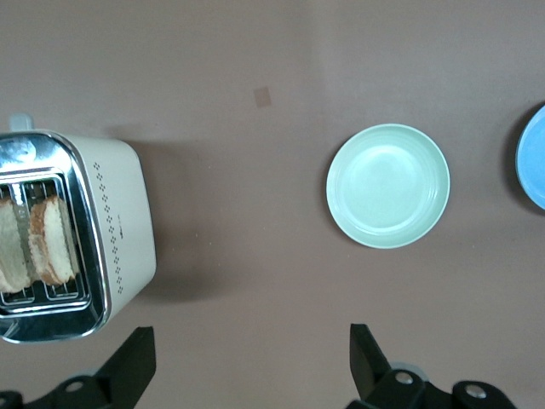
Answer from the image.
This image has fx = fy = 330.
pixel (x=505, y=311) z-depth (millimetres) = 585
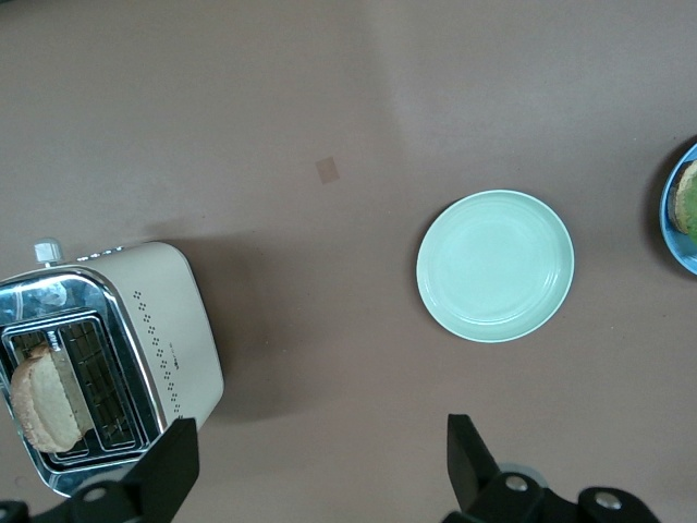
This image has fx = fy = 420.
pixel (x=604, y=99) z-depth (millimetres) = 513
